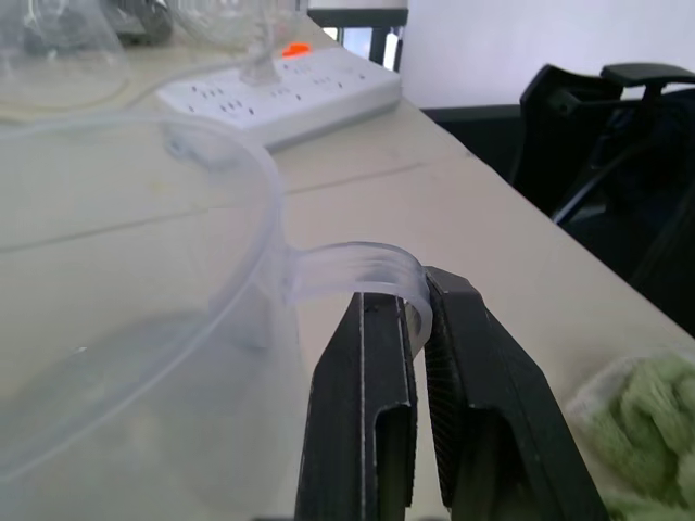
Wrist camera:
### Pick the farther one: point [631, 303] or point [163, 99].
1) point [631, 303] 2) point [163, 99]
2) point [163, 99]

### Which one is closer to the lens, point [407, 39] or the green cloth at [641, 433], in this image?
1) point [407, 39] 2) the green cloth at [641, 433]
2) the green cloth at [641, 433]

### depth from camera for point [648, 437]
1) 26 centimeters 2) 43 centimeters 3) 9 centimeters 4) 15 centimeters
4) 15 centimeters

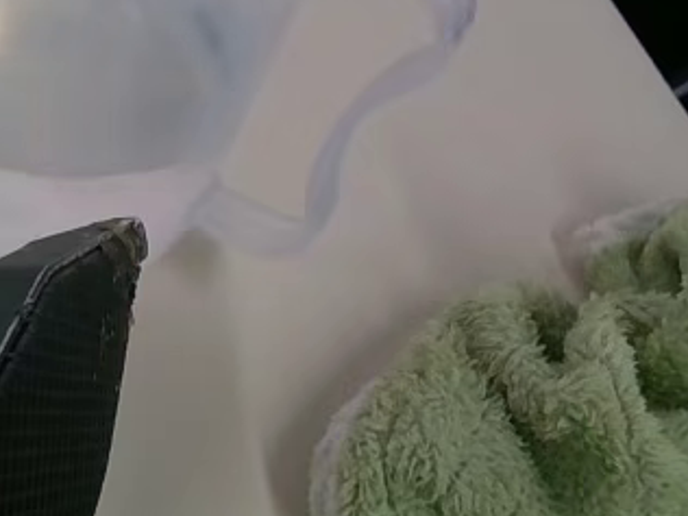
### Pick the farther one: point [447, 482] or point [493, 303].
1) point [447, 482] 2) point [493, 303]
2) point [493, 303]

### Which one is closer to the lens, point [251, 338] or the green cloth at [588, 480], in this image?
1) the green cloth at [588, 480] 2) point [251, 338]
1) the green cloth at [588, 480]

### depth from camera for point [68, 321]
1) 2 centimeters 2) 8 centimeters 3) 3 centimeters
2) 8 centimeters

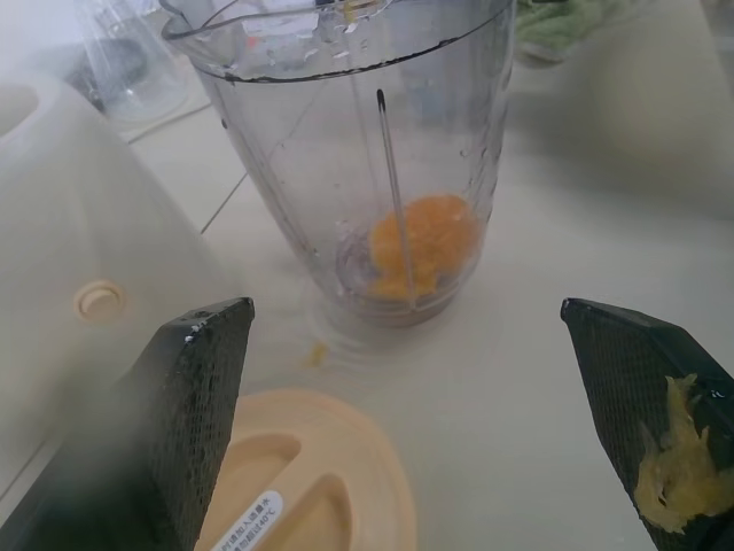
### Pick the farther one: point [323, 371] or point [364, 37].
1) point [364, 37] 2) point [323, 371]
2) point [323, 371]

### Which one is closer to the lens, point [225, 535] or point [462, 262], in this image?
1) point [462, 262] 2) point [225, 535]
2) point [225, 535]

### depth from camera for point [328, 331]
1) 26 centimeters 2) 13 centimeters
1) 26 centimeters

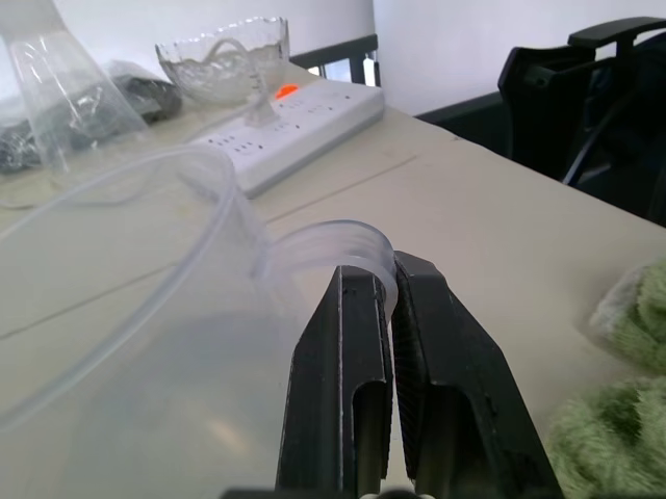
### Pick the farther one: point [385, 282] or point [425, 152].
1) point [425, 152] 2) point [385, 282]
1) point [425, 152]

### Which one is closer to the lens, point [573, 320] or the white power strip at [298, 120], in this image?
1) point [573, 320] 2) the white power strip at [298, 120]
1) point [573, 320]

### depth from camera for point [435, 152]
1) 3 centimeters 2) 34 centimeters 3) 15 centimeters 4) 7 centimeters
2) 34 centimeters

